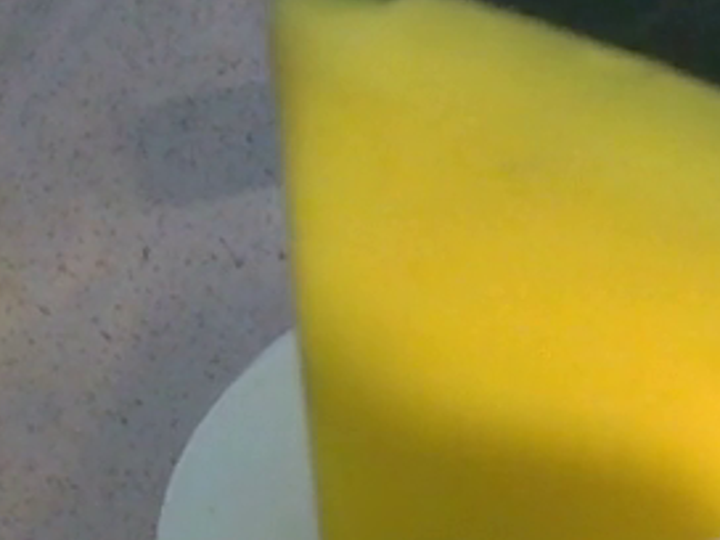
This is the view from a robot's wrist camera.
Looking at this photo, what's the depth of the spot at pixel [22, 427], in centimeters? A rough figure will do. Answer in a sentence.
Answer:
The depth of the spot at pixel [22, 427] is 40 cm.
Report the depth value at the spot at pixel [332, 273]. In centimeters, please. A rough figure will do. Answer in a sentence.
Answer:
Along the camera's viewing axis, the spot at pixel [332, 273] is 5 cm out.
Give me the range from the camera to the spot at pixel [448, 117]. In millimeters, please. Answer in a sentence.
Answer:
The spot at pixel [448, 117] has a depth from the camera of 40 mm.
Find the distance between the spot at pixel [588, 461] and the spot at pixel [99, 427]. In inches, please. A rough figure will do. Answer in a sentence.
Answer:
The distance from the spot at pixel [588, 461] to the spot at pixel [99, 427] is 14 in.
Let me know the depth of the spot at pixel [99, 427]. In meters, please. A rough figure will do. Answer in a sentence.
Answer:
The range from the camera to the spot at pixel [99, 427] is 0.38 m.
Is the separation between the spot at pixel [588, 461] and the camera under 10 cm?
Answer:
yes
